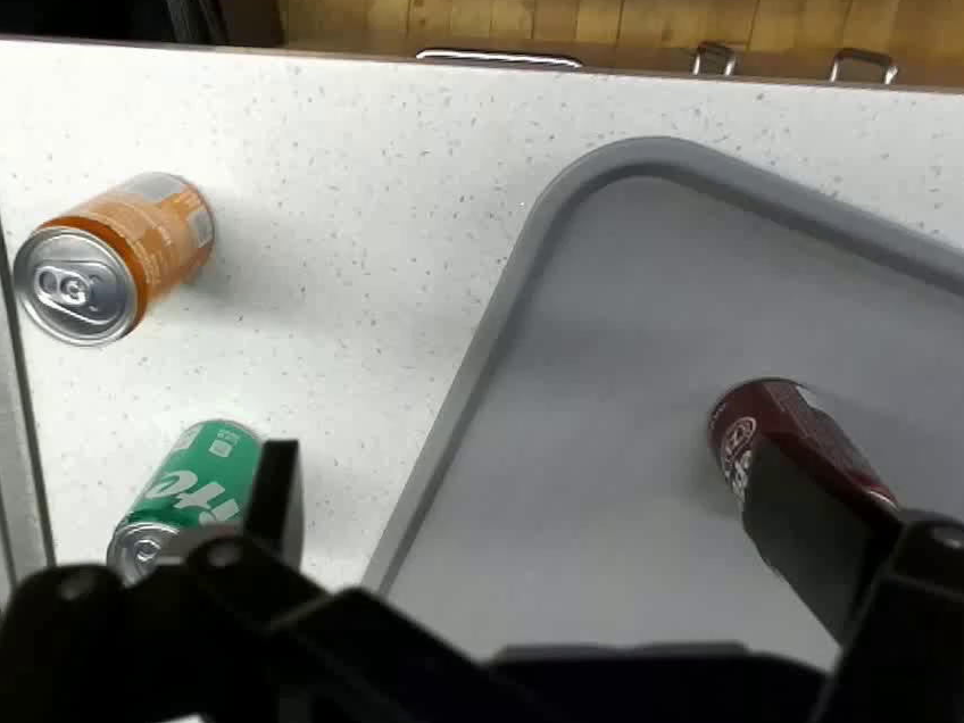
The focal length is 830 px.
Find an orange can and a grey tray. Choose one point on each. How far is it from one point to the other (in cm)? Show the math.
Orange can: at (106, 257), depth ≈ 34.0 cm
Grey tray: at (697, 277), depth ≈ 40.7 cm
Gap across the image ≈ 26.9 cm
Depth gap = 40.7 - 34.0 = 6.7 cm
Distance = √(gap across the image² + depth gap²) = √(26.9² + 6.7²) = 27.7 cm
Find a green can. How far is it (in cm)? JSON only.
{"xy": [197, 493], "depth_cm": 41.4}
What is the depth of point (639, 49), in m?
1.192
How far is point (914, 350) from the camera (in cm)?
40.8
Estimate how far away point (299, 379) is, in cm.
46.5
